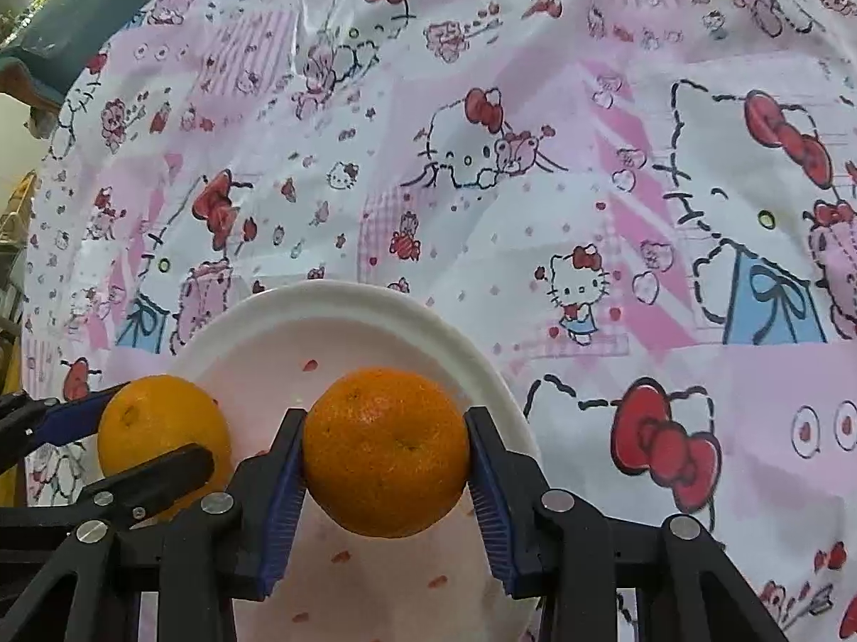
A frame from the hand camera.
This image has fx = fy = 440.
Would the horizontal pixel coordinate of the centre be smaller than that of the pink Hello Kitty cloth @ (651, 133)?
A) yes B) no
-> A) yes
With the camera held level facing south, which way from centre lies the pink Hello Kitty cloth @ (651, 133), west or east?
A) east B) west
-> B) west
